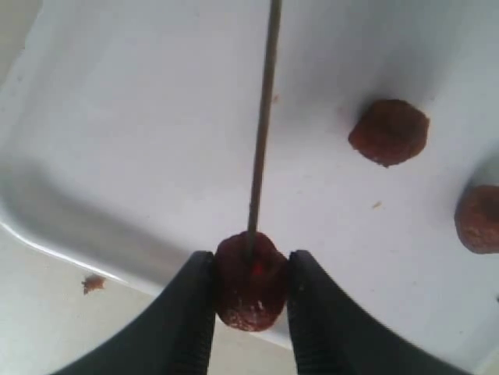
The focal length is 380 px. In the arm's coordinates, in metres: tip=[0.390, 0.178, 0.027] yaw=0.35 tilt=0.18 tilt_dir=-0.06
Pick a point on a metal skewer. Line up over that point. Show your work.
Metal skewer: at (273, 46)
Spot straight below the gripper: (253, 280)
Error right in the image ≈ 0.012 m
Error up in the image ≈ 0.065 m
Image right, in the arm's axes = (cos(yaw), sin(yaw)) = (cos(0.35), sin(0.35)) = (0.939, 0.343)
Image up, in the arm's axes = (-sin(yaw), cos(yaw)) = (-0.343, 0.939)
Move = error right * image right + error up * image up = 0.012 * (0.939, 0.343) + 0.065 * (-0.343, 0.939) = (-0.011, 0.065) m
Target = tip + move = (0.390, 0.178) + (-0.011, 0.065) = (0.379, 0.243) m
Distance to move = sqrt((-0.011)^2 + 0.065^2) = 0.066 m
Lined up already (within 0.02 m)? 0.066 >= 0.02, so no
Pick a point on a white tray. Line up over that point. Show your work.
White tray: at (130, 98)
Spot straight below the gripper: (253, 280)
Error right in the image ≈ -0.037 m
Error up in the image ≈ 0.048 m
Image right, in the arm's axes = (cos(yaw), sin(yaw)) = (cos(0.35), sin(0.35)) = (0.939, 0.343)
Image up, in the arm's axes = (-sin(yaw), cos(yaw)) = (-0.343, 0.939)
Move = error right * image right + error up * image up = -0.037 * (0.939, 0.343) + 0.048 * (-0.343, 0.939) = (-0.051, 0.032) m
Target = tip + move = (0.390, 0.178) + (-0.051, 0.032) = (0.339, 0.210) m
Distance to move = sqrt((-0.051)^2 + 0.032^2) = 0.060 m
Lined up already (within 0.02 m)? 0.060 >= 0.02, so no
